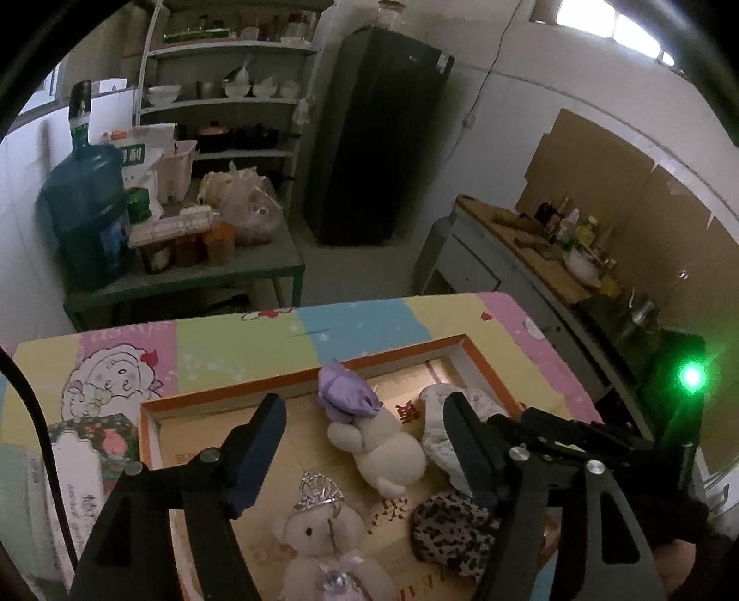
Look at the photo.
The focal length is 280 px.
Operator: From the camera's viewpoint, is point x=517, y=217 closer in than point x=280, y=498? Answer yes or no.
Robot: No
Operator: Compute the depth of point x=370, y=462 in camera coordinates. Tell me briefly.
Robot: Depth: 15.9 centimeters.
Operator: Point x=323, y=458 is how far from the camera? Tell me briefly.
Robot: 18.7 centimeters, roughly.
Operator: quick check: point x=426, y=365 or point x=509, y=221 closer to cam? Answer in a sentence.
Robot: The nearer one is point x=426, y=365.
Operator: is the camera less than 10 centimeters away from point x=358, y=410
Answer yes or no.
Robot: No
